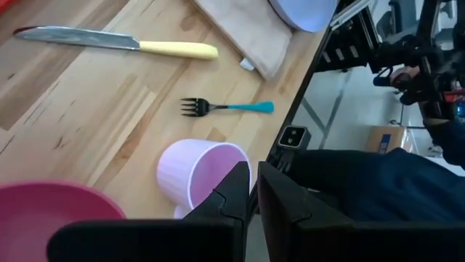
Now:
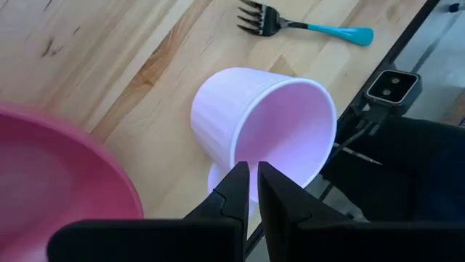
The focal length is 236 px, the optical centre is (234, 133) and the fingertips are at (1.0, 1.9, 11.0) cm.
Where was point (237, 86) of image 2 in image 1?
[186, 151]
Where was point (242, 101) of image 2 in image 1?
[191, 160]
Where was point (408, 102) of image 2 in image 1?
[303, 146]
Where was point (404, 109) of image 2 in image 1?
[302, 150]
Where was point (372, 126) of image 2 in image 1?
[286, 165]
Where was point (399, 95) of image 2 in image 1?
[297, 141]
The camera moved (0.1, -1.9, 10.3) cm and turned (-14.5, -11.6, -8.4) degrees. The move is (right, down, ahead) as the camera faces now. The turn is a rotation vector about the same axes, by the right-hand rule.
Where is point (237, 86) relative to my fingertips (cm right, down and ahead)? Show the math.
Match in image 1: (186, 151)
Lens distortion: small
With the camera's turn undone = (186, 151) rotated by (14.5, 11.6, 8.4) degrees = (236, 87)
Parallax in x = 236 - 237 = -1 px, too small to triangulate
Depth by eye ≈ 15.8 cm
Right of the camera = (x - centre x) × depth / focal length = (237 - 234) × 15.8 / 236 = 0.2 cm
Down from the camera = (y - centre y) × depth / focal length = (86 - 133) × 15.8 / 236 = -3.1 cm
From the fingertips = (right, down, depth) - fingertips = (0.2, -3.1, 15.8) - (1.0, 1.9, 11.0) = (-0.8, -5.0, 4.8) cm
Is that point where the fingertips would close? no
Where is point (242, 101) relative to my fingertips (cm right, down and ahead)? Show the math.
Match in image 1: (191, 160)
Lens distortion: small
With the camera's turn undone = (191, 160) rotated by (14.5, 11.6, 8.4) degrees = (240, 97)
Parallax in y = 97 - 101 = -4 px, too small to triangulate
Depth by eye ≈ 13.9 cm
Right of the camera = (x - centre x) × depth / focal length = (242 - 234) × 13.9 / 236 = 0.5 cm
Down from the camera = (y - centre y) × depth / focal length = (101 - 133) × 13.9 / 236 = -1.9 cm
From the fingertips = (right, down, depth) - fingertips = (0.5, -1.9, 13.9) - (1.0, 1.9, 11.0) = (-0.5, -3.8, 2.9) cm
Is that point where the fingertips would close? no
